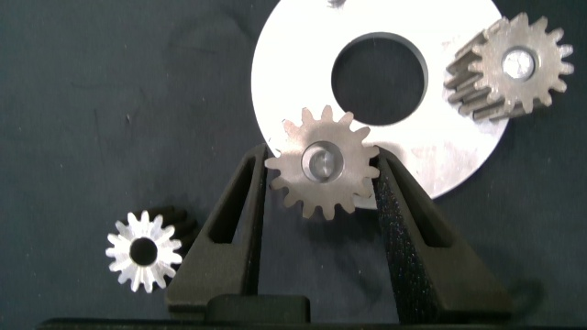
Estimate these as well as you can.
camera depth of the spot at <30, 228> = 18.4 centimetres
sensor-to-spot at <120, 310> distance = 17.9 centimetres
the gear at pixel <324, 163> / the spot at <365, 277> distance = 9.1 centimetres
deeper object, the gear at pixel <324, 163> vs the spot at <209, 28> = the spot at <209, 28>
